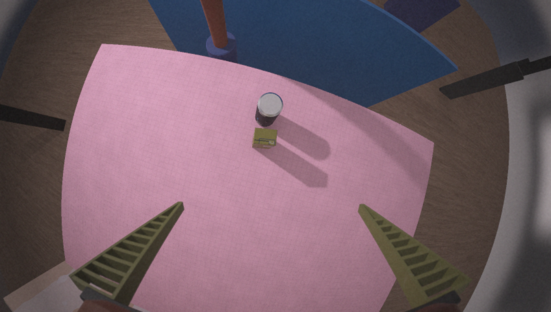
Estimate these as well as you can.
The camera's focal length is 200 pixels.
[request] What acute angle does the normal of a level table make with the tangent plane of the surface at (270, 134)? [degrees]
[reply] 90
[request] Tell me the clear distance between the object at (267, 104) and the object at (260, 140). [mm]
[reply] 26
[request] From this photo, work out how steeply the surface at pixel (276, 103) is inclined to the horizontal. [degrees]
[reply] 0
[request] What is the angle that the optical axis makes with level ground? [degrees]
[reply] 82
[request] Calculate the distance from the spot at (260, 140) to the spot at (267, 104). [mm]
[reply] 75
